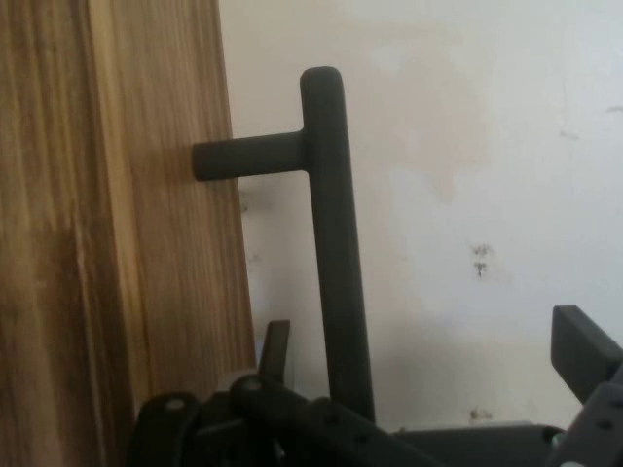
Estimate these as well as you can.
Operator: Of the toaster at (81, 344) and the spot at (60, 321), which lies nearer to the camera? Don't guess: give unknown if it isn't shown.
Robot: unknown
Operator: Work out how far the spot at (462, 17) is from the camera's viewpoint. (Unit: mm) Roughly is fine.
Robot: 273
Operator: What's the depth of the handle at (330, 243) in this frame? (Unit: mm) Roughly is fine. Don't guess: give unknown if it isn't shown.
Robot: 201
